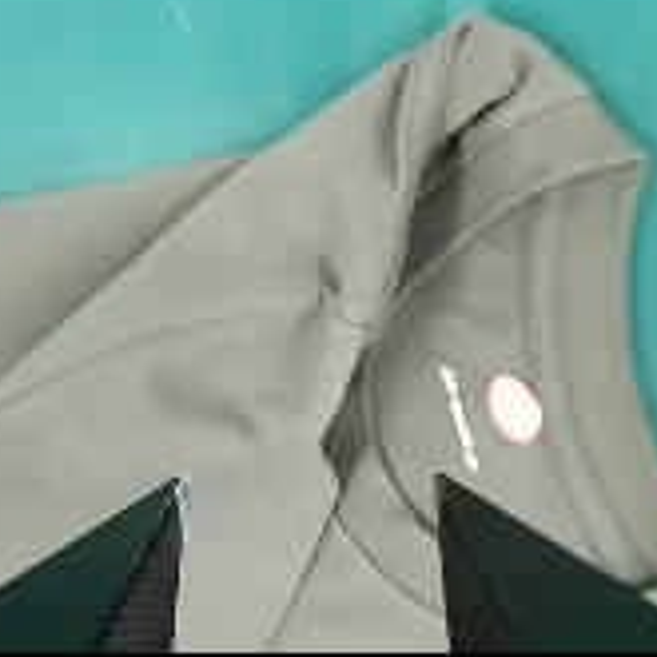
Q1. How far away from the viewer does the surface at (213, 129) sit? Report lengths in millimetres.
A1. 322 millimetres.

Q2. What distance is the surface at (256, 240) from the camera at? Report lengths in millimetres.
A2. 306 millimetres.

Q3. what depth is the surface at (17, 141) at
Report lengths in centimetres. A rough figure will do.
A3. 33 centimetres.

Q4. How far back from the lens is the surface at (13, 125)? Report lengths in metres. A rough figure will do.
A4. 0.33 metres.

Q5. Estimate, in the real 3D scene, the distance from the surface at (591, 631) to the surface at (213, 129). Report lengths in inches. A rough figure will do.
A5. 10 inches.

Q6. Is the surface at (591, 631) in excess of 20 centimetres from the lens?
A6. No.

